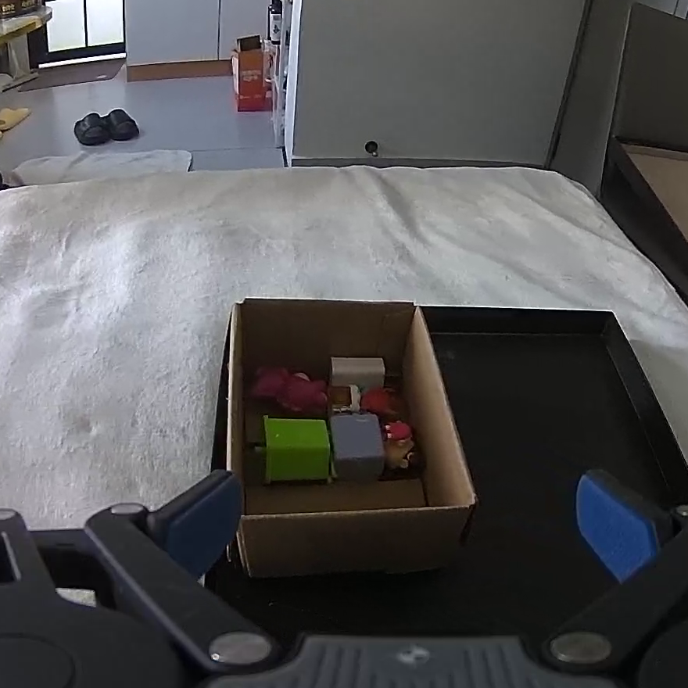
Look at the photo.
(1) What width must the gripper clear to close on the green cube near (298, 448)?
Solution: About 2 inches
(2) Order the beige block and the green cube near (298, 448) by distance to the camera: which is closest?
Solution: The green cube
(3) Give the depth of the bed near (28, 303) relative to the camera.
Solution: About 21 inches
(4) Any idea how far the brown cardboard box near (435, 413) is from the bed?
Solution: About 18 inches
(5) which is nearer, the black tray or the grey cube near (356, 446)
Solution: The grey cube
